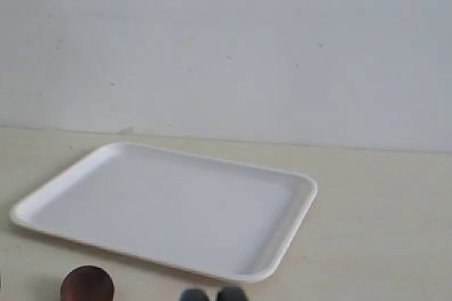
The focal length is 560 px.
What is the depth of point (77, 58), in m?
0.675
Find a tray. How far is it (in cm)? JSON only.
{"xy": [222, 219], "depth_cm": 53.2}
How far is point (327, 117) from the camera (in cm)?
66.1
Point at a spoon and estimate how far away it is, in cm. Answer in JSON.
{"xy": [87, 287], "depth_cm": 42.9}
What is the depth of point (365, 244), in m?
0.498
